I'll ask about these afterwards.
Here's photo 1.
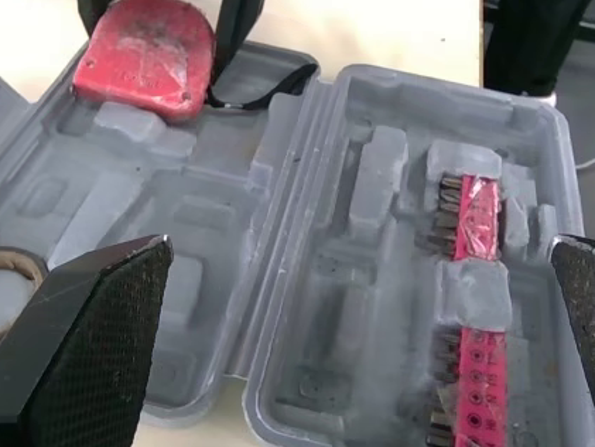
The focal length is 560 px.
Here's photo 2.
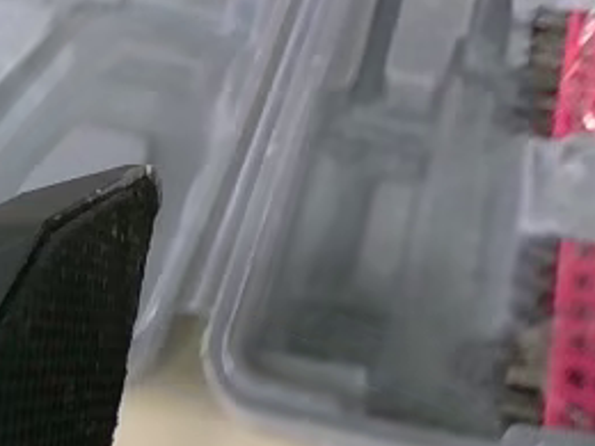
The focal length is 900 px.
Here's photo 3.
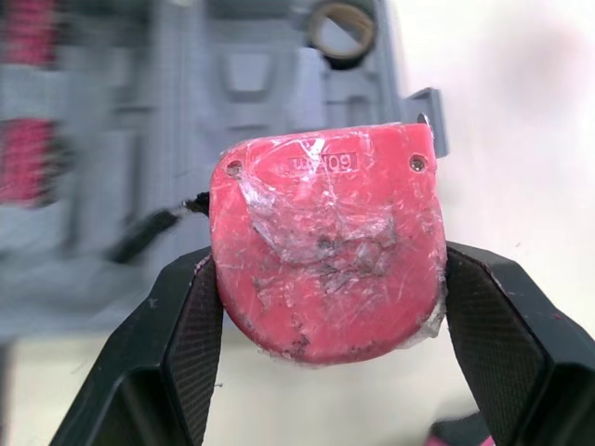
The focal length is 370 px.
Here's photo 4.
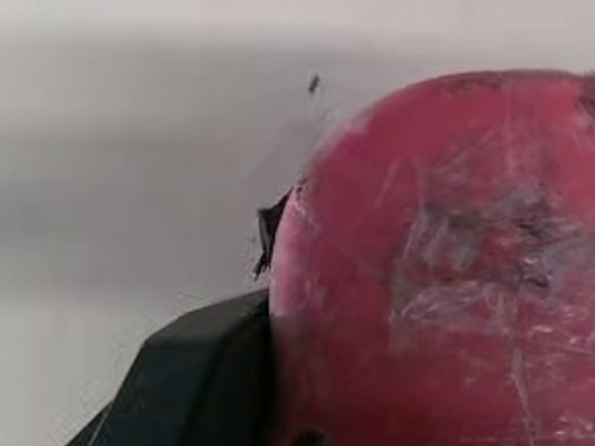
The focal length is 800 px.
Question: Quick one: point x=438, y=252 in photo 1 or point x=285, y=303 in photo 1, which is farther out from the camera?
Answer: Point x=438, y=252 in photo 1

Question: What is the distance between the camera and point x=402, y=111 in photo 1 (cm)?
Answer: 28.8 cm

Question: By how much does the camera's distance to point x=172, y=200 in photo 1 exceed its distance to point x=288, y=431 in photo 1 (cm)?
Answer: 7.4 cm

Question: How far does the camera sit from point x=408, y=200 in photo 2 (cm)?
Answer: 22.0 cm

